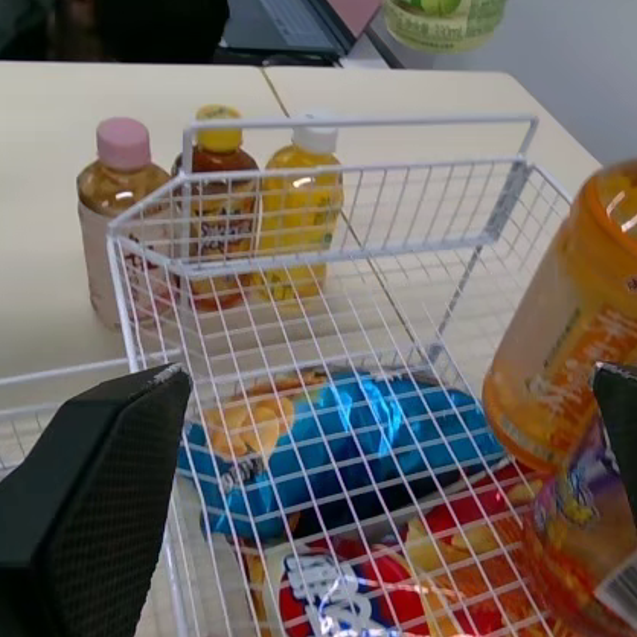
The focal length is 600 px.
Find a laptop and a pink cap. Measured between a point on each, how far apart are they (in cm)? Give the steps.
Laptop: pixel (314, 14), depth: about 126.2 cm
Pink cap: pixel (122, 139), depth: about 35.8 cm
Offset across the image: about 56.3 cm
Depth offset = 126.2 - 35.8 = 90.4 cm
Distance = sqrt(offset across the image^2 + depth offset^2) = sqrt(56.3^2 + 90.4^2) = 106.5 cm
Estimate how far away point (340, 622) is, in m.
0.256
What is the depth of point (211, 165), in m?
0.399
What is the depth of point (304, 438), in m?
0.308
